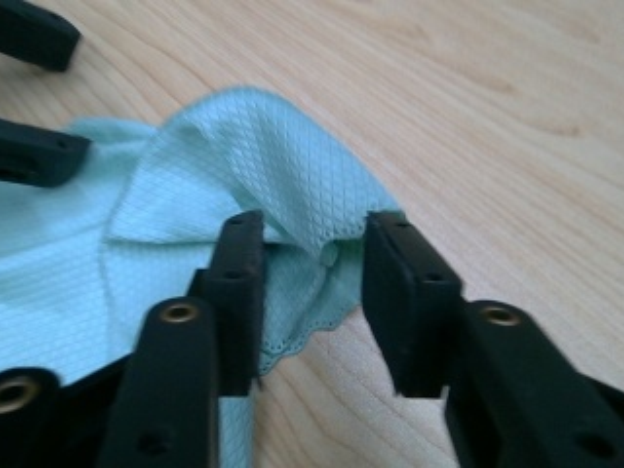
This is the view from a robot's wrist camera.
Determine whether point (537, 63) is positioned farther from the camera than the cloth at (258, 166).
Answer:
Yes
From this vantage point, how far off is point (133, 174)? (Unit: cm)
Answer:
Looks like 13.0 centimeters.
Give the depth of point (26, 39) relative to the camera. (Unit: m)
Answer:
Roughly 0.168 meters.
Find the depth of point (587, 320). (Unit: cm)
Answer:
Approximately 15.2 centimeters.
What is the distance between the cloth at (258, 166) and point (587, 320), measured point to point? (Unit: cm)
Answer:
Best guess: 12.5 centimeters.
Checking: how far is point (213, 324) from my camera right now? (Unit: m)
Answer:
0.066 meters or so.
